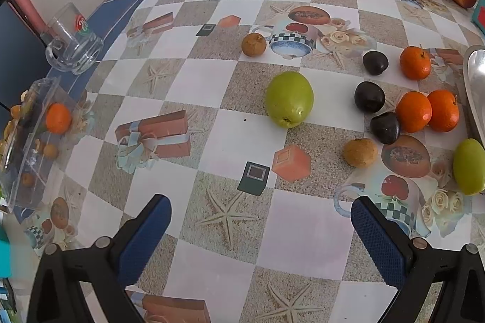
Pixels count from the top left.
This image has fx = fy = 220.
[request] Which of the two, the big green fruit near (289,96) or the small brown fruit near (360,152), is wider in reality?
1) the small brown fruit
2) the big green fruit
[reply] 2)
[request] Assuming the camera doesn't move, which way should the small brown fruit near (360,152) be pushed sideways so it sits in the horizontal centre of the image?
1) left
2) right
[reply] 1)
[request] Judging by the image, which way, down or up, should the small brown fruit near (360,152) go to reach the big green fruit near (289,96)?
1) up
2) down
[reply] 1)
